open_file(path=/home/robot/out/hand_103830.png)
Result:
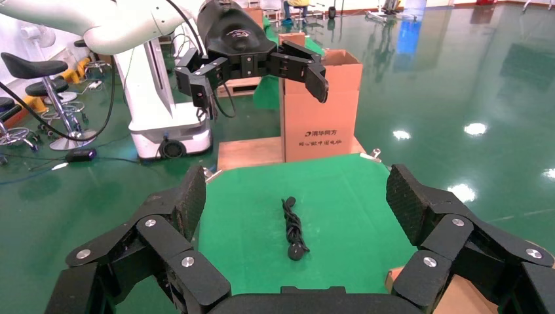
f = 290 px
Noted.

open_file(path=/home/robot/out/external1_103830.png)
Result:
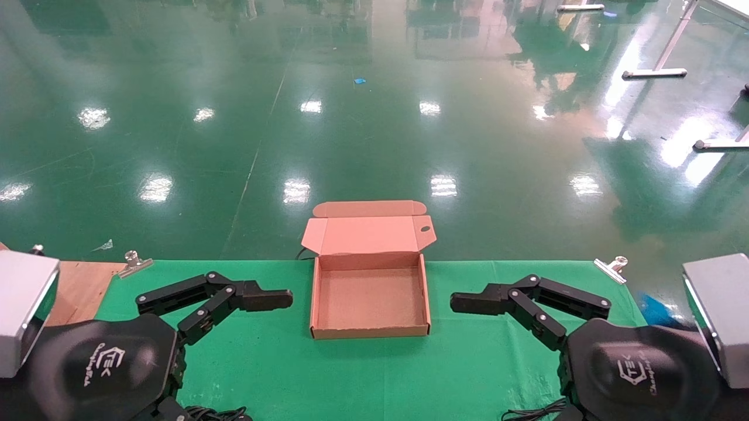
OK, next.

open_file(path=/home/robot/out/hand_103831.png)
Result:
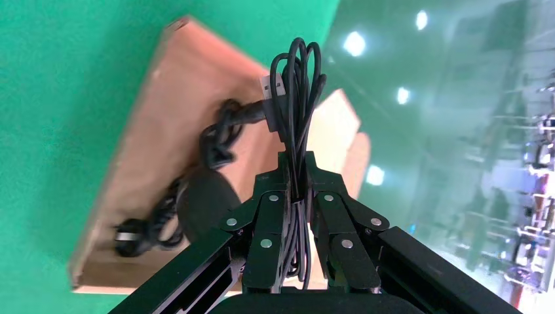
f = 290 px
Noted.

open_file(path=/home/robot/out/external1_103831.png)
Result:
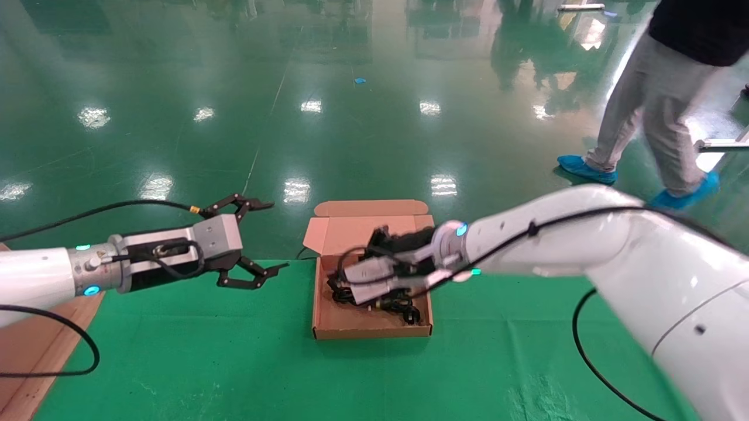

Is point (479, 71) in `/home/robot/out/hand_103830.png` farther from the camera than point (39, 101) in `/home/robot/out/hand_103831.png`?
Yes
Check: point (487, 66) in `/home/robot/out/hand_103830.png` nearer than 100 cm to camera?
No
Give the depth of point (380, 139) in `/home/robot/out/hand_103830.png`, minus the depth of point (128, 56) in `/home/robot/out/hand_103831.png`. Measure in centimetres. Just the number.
81
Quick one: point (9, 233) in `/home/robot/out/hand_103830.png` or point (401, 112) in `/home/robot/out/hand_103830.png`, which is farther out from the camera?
point (401, 112) in `/home/robot/out/hand_103830.png`
